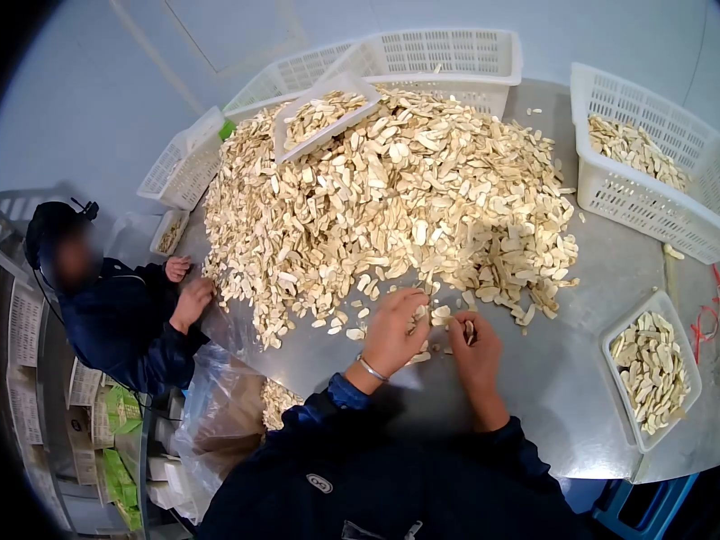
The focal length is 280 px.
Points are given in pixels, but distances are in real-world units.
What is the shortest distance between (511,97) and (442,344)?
0.799 metres

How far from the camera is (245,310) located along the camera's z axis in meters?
0.658

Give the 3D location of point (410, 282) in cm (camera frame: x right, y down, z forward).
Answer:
(9.6, 2.3, 52.4)

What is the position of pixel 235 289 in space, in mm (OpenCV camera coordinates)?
(-340, 53, 695)

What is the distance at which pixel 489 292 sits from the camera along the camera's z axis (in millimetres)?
456

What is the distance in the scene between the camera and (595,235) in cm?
40.8

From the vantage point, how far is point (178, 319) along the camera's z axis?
0.625 metres

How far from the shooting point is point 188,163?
965 mm

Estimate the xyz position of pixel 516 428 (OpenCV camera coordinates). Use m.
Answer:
(0.224, 0.240, 0.310)

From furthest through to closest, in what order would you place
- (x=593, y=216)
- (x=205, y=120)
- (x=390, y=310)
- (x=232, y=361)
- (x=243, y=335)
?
(x=205, y=120)
(x=232, y=361)
(x=243, y=335)
(x=593, y=216)
(x=390, y=310)

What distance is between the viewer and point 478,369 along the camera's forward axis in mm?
338

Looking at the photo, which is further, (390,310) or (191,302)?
(191,302)

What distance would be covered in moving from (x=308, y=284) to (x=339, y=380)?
0.875 feet

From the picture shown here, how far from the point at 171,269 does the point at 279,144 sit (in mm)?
655

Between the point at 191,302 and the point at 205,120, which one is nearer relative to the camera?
the point at 191,302

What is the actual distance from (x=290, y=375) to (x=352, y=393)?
0.240m

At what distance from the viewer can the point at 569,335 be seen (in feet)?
1.213

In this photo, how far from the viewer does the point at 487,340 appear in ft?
1.157

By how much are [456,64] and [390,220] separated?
0.737 meters

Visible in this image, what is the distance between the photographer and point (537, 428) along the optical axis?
33.0cm

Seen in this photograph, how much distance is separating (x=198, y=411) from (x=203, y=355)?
0.191 m

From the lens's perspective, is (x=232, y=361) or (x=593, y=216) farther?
(x=232, y=361)

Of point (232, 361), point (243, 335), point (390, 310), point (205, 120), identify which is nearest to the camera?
point (390, 310)
